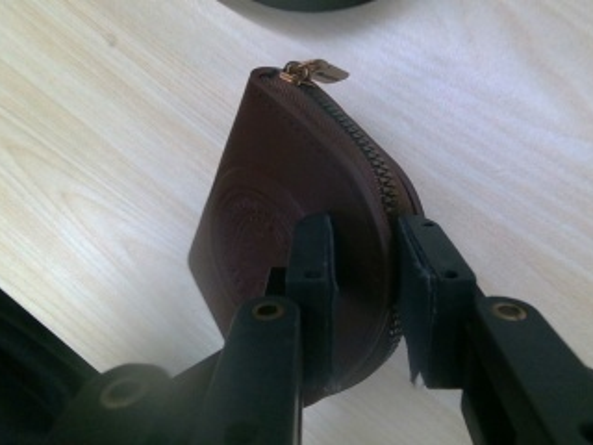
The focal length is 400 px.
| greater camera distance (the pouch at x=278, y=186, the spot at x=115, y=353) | spot at x=115, y=353 |
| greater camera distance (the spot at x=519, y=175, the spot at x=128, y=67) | spot at x=128, y=67 |
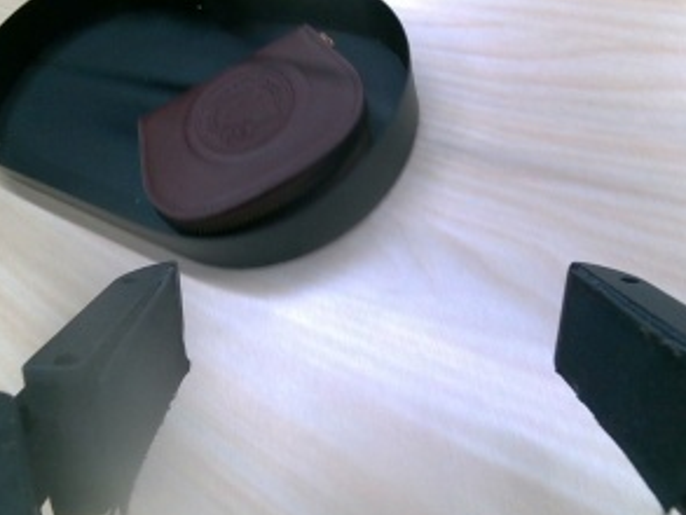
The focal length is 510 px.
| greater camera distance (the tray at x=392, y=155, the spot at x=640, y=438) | tray at x=392, y=155 |
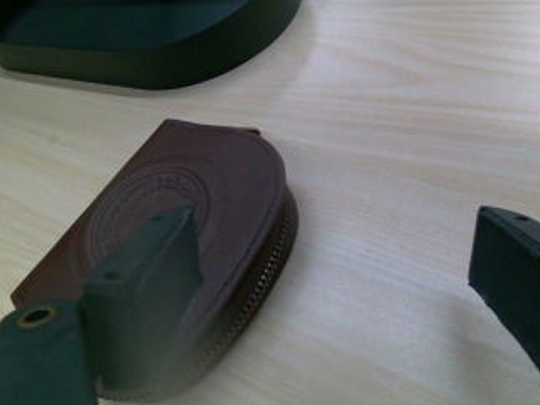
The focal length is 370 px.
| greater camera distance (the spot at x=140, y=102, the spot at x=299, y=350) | spot at x=140, y=102 |
